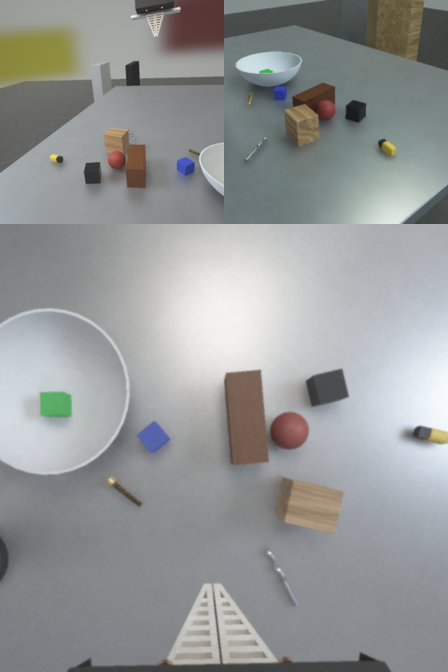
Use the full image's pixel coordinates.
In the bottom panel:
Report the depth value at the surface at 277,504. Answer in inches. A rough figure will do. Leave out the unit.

18

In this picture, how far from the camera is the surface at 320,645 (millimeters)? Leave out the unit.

474

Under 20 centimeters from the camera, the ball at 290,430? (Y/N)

N

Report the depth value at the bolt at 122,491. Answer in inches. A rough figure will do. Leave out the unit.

18

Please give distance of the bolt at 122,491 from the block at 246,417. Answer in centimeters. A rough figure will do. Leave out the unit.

18

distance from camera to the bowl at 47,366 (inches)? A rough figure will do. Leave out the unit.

18

